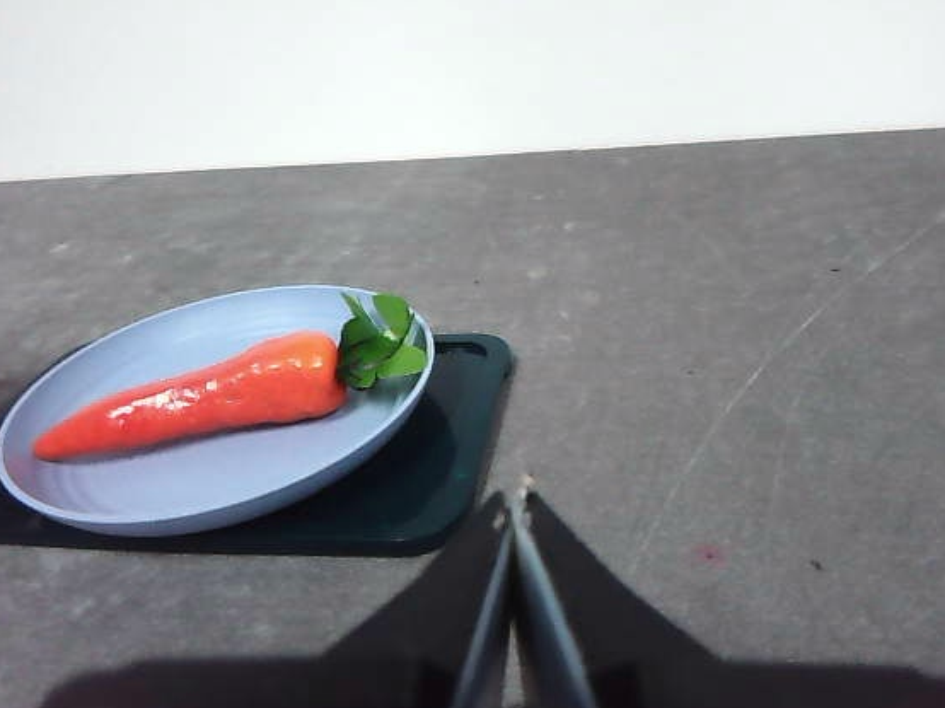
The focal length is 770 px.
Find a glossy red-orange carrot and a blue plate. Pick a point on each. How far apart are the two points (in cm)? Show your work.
Glossy red-orange carrot: pixel (289, 377), depth ~ 35.2 cm
Blue plate: pixel (195, 485), depth ~ 34.0 cm
Gap in the image plane ~ 6.0 cm
Depth gap = 35.2 - 34.0 = 1.2 cm
Straight-line distance = sqrt(gap in the image plane**2 + depth gap**2) = sqrt(6.0**2 + 1.2**2) = 6.1 cm
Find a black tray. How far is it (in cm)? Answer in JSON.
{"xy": [400, 505], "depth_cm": 32.0}
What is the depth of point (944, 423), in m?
0.34
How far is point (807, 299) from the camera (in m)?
0.44
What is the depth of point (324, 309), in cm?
44.1
